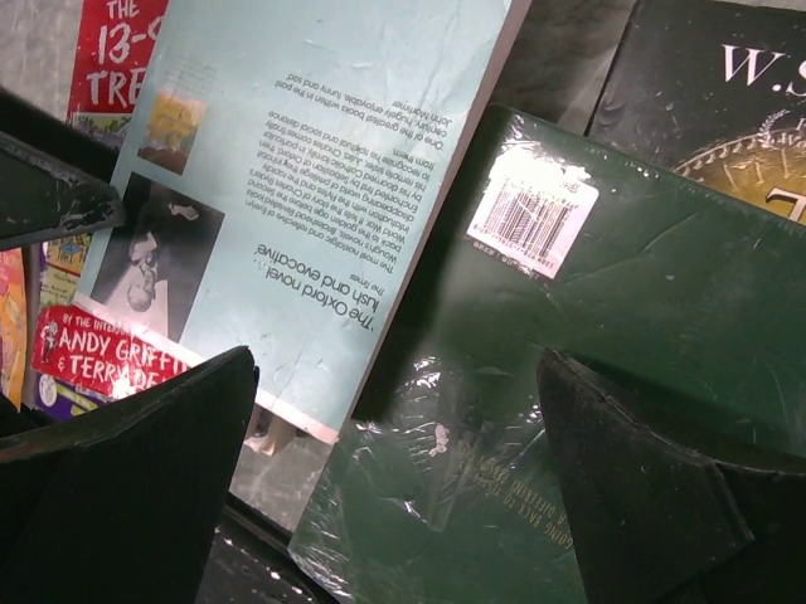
right or left: gripper position relative to the dark green book at pixel (557, 315) in the photo?
Answer: Left
To place the teal book at pixel (302, 164) at the dark green book at pixel (557, 315), which direction across the image would it travel, left or right?
Answer: Right
Please state whether the dark green book at pixel (557, 315) is down or up from the teal book at pixel (302, 164) in the image frame.
Answer: Down
Looking at this image, if the gripper moves 4 centimeters forward, will the fingertips travel beyond the dark green book at pixel (557, 315)? Yes or no?
Answer: Yes
